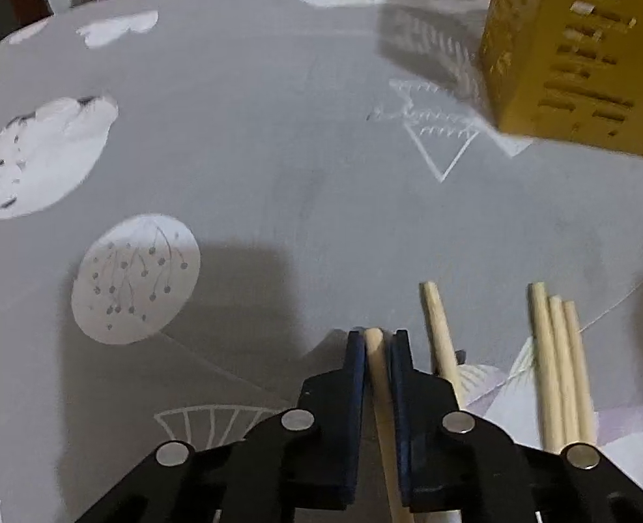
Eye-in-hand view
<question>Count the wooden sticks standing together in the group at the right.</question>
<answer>Three</answer>
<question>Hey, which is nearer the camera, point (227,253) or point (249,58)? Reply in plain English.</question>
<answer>Between point (227,253) and point (249,58), the one more in the foreground is point (227,253).</answer>
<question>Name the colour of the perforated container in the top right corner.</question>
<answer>Dark yellow</answer>
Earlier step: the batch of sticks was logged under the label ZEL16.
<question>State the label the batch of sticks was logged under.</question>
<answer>The batch of sticks was logged under the label ZEL16.</answer>
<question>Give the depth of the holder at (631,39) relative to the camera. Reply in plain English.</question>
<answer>The holder at (631,39) is at a depth of 10.8 cm.</answer>
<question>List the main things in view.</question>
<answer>Wooden sticks, a yellow perforated container, a black gripper, a patterned grey cloth</answer>
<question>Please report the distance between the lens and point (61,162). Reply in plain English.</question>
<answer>The picture puts point (61,162) at a depth of 18.6 cm.</answer>
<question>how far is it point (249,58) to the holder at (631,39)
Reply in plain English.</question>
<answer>From point (249,58) to the holder at (631,39) it is 19.6 cm.</answer>
